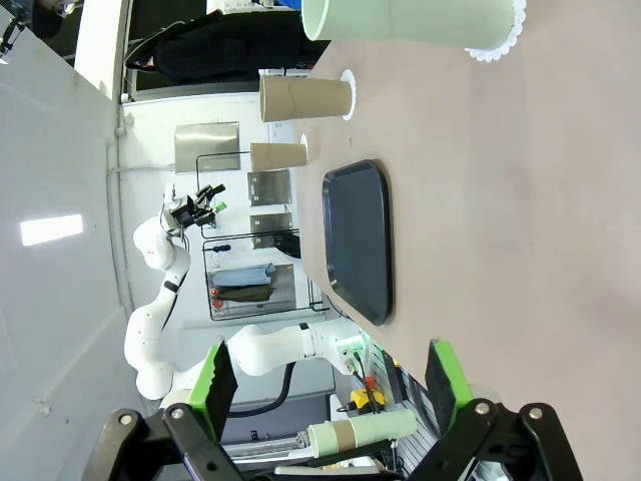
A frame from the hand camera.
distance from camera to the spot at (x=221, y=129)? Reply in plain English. The spot at (x=221, y=129) sits 4.201 meters from the camera.
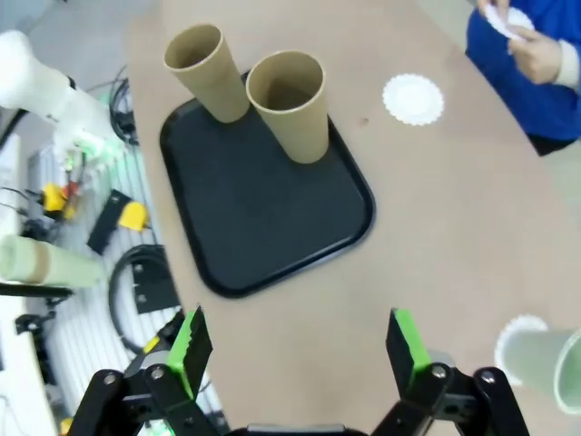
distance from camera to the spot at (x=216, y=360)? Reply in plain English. The spot at (x=216, y=360) sits 0.436 meters from the camera.
